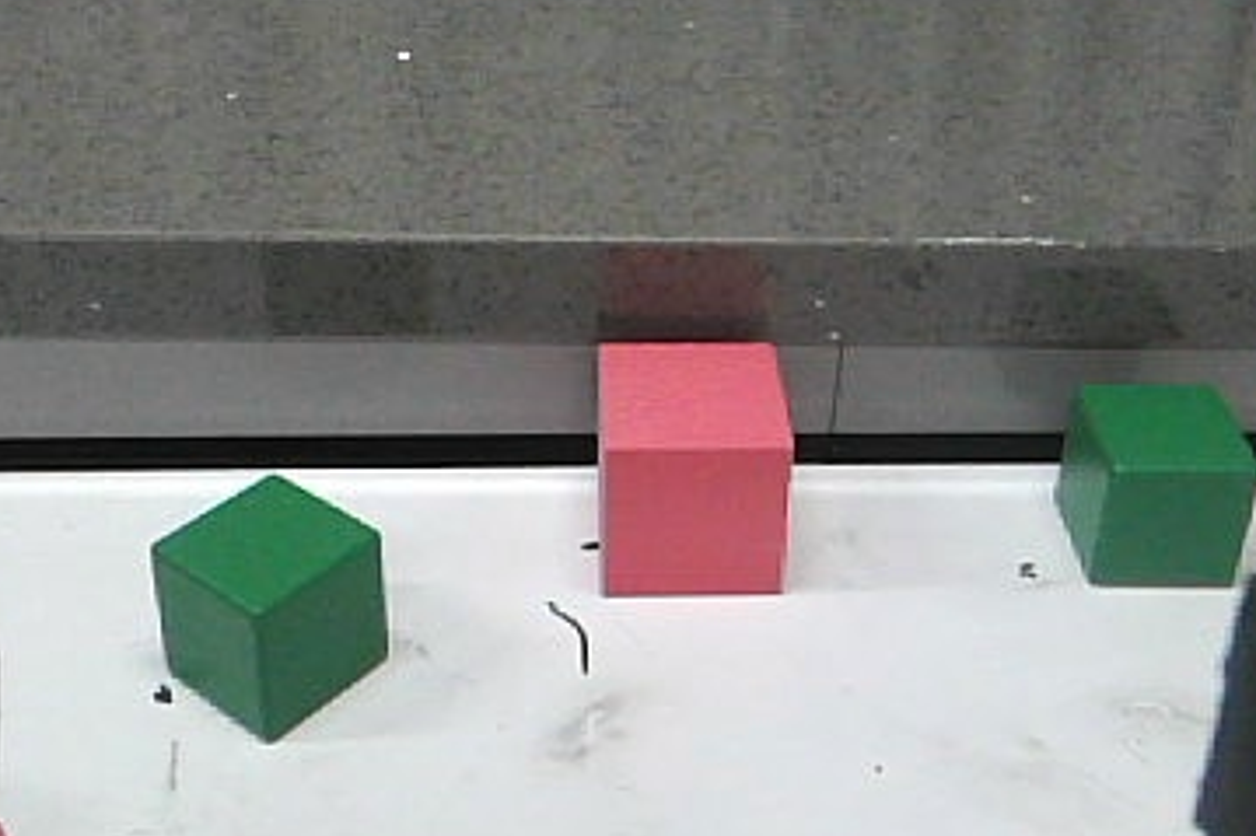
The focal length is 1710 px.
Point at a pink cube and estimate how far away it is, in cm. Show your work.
Location: (694, 428)
Edge pixels: (696, 344), (696, 592)
Size in pixels = 592 − 344 = 248 px
Physical size ≈ 8.1 cm
Distance = focal length × physical size / size in pixels = 1710 × 8.1 / 248 = 55.9 cm
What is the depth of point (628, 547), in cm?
54.6
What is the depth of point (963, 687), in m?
0.525
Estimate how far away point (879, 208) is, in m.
0.593
